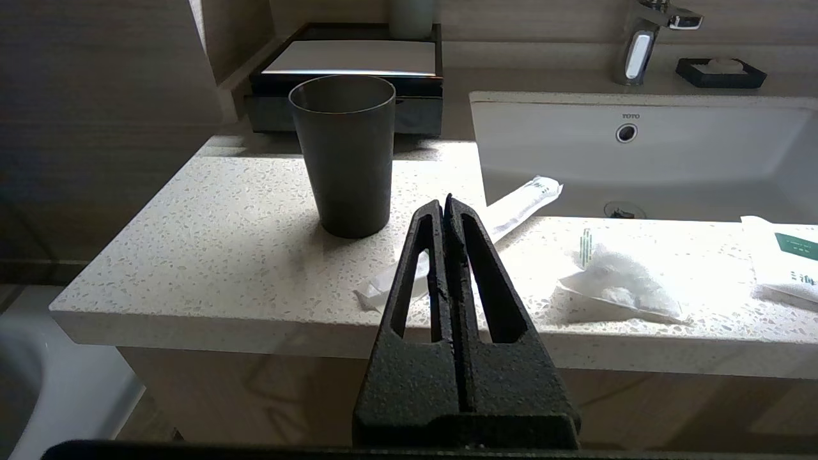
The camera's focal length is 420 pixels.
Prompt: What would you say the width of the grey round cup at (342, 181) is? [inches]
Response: 2.6 inches, roughly.

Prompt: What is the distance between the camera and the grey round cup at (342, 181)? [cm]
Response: Its depth is about 31.6 centimetres.

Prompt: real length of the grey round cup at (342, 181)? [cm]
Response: close to 13.3 centimetres

